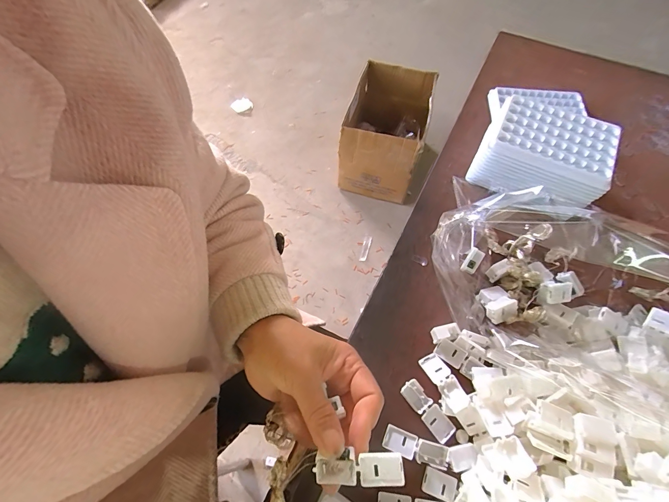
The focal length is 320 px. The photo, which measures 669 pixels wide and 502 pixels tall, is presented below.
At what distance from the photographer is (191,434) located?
1.104 ft

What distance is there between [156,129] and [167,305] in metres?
0.120

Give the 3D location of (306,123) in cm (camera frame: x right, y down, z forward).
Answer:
(-13.1, -60.4, 150.1)

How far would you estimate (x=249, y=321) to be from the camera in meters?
0.262

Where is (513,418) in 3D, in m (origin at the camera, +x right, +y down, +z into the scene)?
(0.149, 0.140, 0.264)

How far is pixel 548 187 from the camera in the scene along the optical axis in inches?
13.92

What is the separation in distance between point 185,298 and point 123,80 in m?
0.148

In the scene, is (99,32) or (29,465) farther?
(99,32)

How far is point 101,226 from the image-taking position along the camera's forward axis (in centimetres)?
18.0

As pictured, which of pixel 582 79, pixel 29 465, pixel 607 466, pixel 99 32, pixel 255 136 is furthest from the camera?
pixel 255 136

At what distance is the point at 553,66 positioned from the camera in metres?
0.524

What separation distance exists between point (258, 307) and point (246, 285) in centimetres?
3.2

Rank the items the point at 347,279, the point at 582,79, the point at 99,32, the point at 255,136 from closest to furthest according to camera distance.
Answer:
the point at 99,32, the point at 582,79, the point at 347,279, the point at 255,136

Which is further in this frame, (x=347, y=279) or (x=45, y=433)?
(x=347, y=279)

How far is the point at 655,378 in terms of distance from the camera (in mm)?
256

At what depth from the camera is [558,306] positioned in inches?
12.24

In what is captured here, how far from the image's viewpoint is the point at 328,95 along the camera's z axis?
1527 millimetres

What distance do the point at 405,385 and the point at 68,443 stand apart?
9.86 inches

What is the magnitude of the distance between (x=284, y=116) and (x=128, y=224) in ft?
4.802

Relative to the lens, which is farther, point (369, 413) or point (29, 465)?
point (369, 413)

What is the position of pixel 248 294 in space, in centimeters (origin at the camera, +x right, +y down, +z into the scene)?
(-7.7, 3.9, 28.2)

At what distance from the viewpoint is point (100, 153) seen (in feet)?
0.640

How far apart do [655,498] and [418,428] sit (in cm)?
15.5
